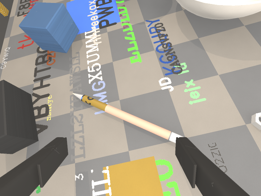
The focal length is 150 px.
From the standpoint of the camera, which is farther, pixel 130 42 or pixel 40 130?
pixel 130 42

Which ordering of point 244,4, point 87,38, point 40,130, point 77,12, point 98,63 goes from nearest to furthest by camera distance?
point 244,4, point 40,130, point 98,63, point 87,38, point 77,12

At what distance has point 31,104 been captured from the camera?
6.93 inches

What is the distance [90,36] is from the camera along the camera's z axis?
0.210m

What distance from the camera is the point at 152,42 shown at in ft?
0.609

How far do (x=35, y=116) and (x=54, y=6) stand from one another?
135 millimetres

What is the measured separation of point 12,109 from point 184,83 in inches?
6.91

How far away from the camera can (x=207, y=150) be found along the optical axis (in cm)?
12.7

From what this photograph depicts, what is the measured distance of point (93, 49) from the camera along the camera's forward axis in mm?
198

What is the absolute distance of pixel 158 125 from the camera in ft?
0.468

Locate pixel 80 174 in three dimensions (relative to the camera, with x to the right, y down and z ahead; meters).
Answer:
(-0.047, 0.071, 0.137)

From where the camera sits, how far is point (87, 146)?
5.77 inches

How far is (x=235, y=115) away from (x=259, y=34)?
105 mm

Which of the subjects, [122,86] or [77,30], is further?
[77,30]

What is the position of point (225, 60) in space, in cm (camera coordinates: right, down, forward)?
(10.3, -4.1, 15.9)

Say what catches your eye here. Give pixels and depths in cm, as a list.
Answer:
- cube (50, 26): 17.0 cm
- block (16, 119): 14.2 cm
- pen (129, 117): 14.2 cm

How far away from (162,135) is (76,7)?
24.6 centimetres

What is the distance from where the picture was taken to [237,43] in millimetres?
164
